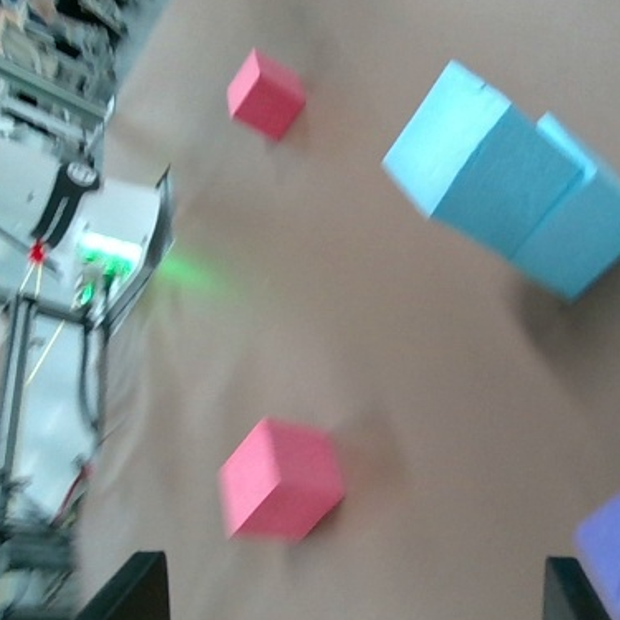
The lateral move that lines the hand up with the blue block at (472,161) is 1.7 inches to the right.
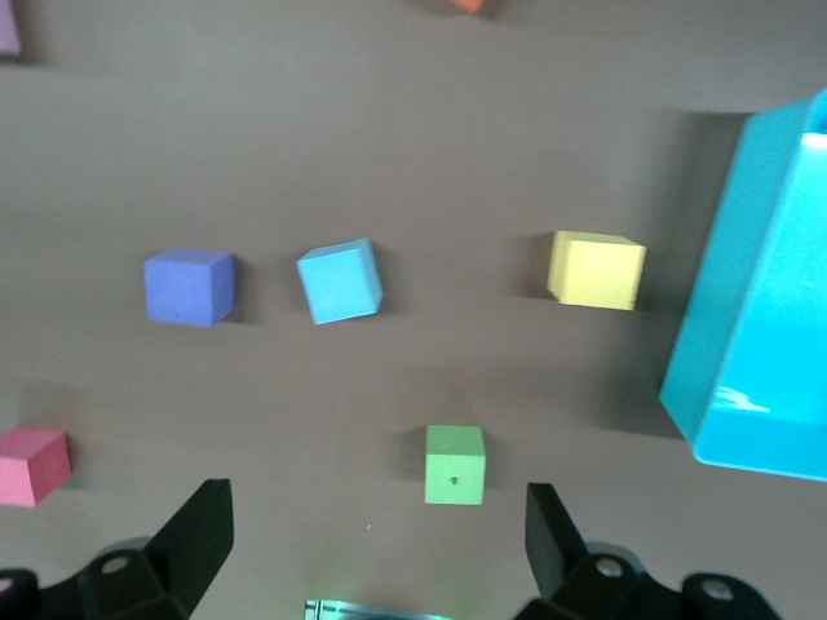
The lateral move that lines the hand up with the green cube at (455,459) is 2.1 inches to the right.
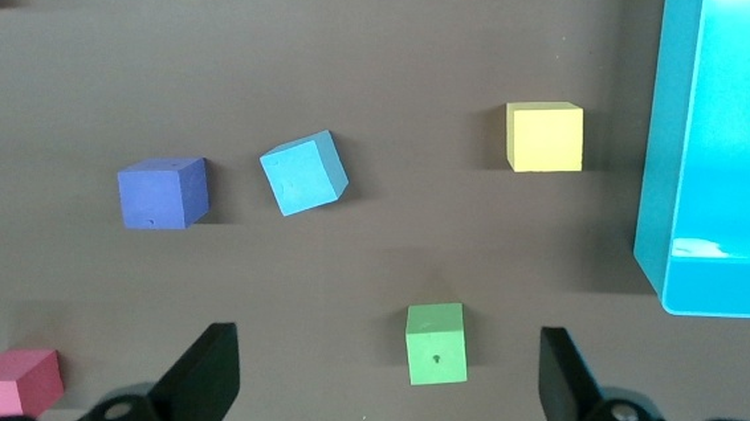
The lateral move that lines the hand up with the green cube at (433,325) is 0.8 inches to the right.
